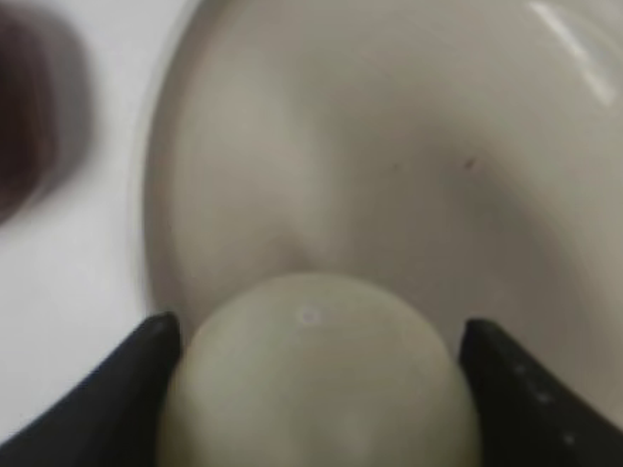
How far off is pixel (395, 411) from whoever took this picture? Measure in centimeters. 10.4 cm.
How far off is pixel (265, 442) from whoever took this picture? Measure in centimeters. 10.2 cm.
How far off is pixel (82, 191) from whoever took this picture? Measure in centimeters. 21.4 cm.
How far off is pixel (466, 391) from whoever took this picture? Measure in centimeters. 10.7 cm.
